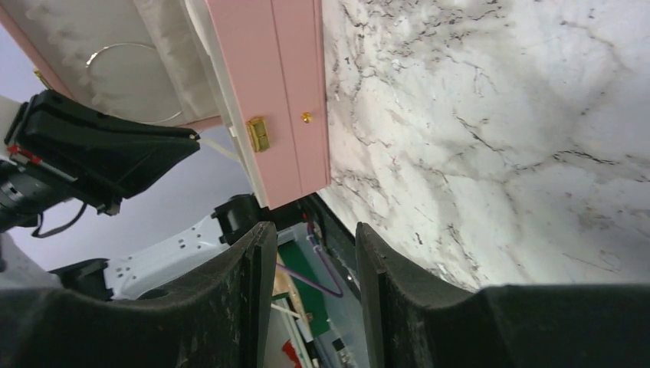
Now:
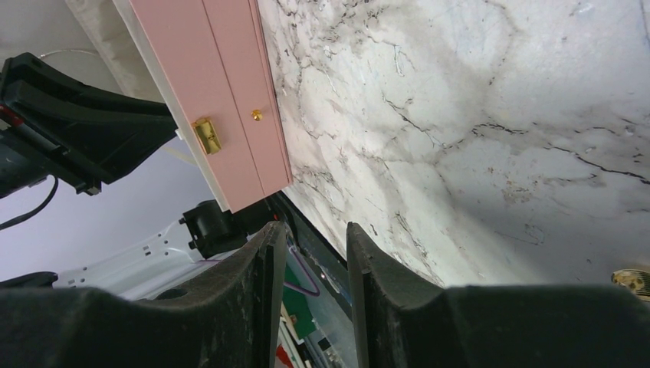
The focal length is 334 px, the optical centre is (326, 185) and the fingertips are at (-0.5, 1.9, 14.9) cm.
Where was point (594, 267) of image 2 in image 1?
out of view
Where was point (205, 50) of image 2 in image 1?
[268, 52]
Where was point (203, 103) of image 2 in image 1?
[259, 103]
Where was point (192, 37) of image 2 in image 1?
[257, 39]
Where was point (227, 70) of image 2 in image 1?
[285, 73]
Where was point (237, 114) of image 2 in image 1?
[288, 115]
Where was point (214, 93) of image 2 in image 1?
[270, 95]
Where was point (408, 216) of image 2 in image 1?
[462, 229]
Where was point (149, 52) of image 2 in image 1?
[218, 53]
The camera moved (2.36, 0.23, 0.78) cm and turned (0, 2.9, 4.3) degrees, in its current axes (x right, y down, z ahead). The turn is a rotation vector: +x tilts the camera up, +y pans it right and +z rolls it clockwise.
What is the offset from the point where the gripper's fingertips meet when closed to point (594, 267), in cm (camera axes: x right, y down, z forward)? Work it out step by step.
Same point in image 1: out of view, so can't triangulate
Estimated depth: about 9.5 cm
Right of the camera = (x - centre x) * depth / focal length = (594 - 326) * 9.5 / 334 = 7.6 cm
Down from the camera = (y - centre y) * depth / focal length = (267 - 185) * 9.5 / 334 = 2.3 cm
From the fingertips = (right, down, depth) - fingertips = (7.6, 2.3, 9.5) - (-0.5, 1.9, 14.9) = (8.1, 0.4, -5.4) cm
Is that point where the fingertips would close? no
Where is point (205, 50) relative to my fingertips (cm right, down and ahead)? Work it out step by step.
Same point in image 1: (268, 52)
Lens distortion: small
Corrected for the turn = (268, 52) rotated by (0, -2.9, -4.3) degrees = (240, 56)
Shift in x = 240 - 205 = 35 px
Pixels from centre = 240 - 326 = -86 px
Depth = (focal length * move right - pixels from centre * move ahead) / shift = (334 * 2.36 - (-86) * 0.78) / 35 = (788.24 - (-67.08)) / 35 = 855.32 / 35 = 24.4 cm
Right of the camera: about -8.9 cm
Down from the camera: about -10.0 cm
From the fingertips = (right, down, depth) - fingertips = (-8.9, -10.0, 24.4) - (-0.5, 1.9, 14.9) = (-8.4, -11.9, 9.5) cm
Is that point where the fingertips would close? no
